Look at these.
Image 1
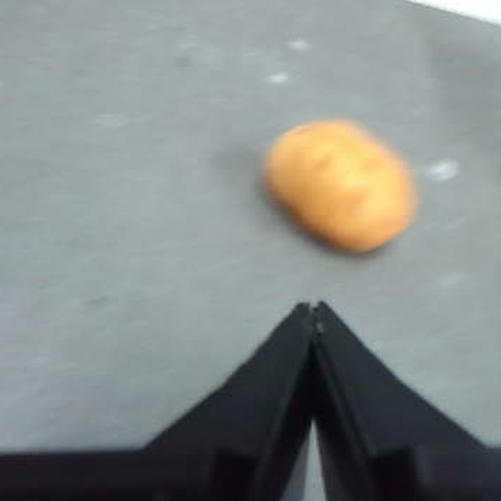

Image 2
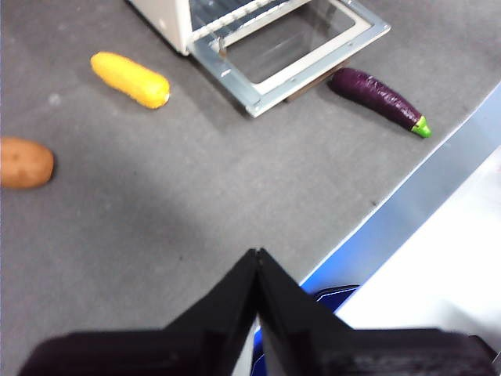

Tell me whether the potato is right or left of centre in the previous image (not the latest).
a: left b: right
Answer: b
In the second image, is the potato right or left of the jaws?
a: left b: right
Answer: a
